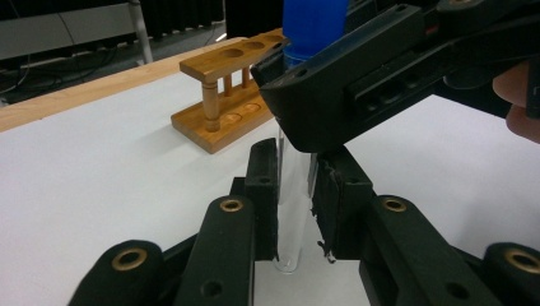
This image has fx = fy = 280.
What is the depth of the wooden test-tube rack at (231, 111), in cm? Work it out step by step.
Physical size ≈ 8.9 cm
Edges: (217, 50), (245, 133)
Size in pixels = sqrt((245 - 217)^2 + (133 - 50)^2) = 88 px
Distance = focal length * physical size / size in pixels = 280 * 8.9 / 88 = 28.3 cm
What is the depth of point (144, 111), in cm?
32.8
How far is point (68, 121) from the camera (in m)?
0.305
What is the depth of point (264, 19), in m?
1.263
